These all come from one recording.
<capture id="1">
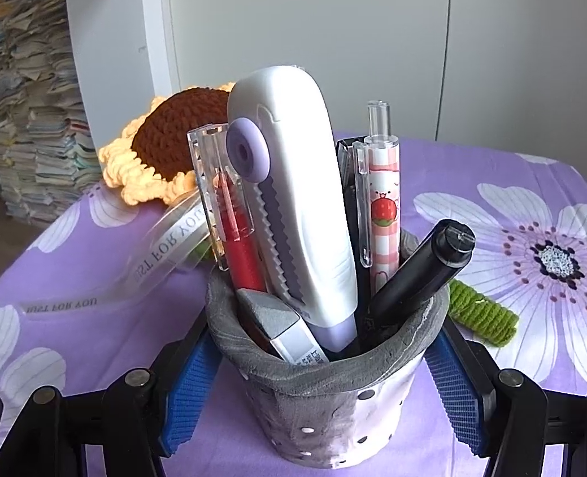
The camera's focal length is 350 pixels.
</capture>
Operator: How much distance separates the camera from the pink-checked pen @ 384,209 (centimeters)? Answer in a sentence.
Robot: Its depth is about 8.9 cm.
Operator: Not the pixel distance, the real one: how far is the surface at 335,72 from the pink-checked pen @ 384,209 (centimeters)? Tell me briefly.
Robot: About 55.5 cm, straight-line.
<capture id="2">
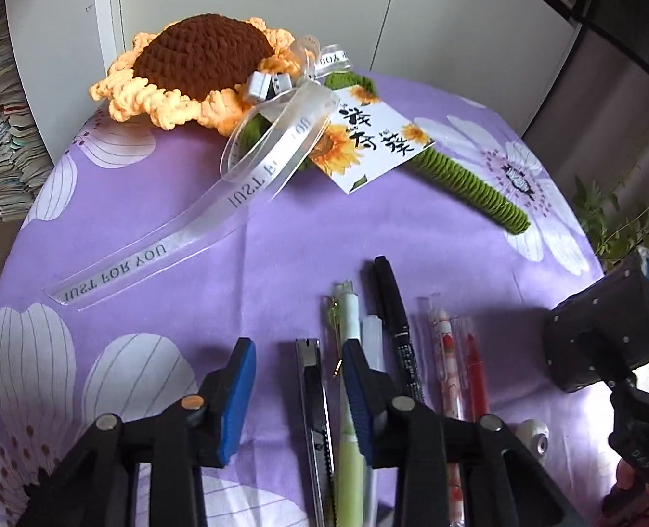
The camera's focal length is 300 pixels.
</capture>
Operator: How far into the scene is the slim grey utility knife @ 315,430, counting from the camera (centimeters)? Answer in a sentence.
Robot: That's 11.3 cm.
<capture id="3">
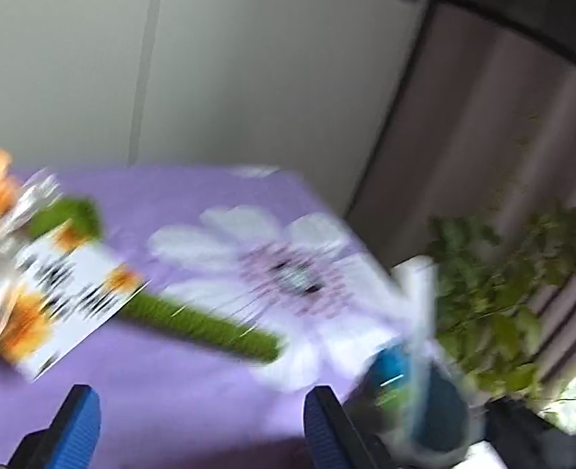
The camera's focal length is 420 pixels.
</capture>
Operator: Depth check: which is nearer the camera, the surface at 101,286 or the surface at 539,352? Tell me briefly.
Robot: Looks like the surface at 101,286.
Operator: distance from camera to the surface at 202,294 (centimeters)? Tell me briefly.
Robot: 33.8 cm or so.
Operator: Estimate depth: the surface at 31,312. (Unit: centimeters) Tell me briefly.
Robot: About 22.9 cm from the camera.
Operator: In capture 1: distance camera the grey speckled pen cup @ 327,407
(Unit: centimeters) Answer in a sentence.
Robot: The camera is 8.8 cm from the grey speckled pen cup @ 327,407.
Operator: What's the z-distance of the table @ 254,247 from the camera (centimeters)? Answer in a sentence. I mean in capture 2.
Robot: That's 16.2 cm.
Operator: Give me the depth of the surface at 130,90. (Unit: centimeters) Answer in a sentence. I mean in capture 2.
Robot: It's roughly 16.2 cm from the lens.
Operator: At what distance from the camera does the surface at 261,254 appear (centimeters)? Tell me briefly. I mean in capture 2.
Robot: Looks like 16.1 cm.
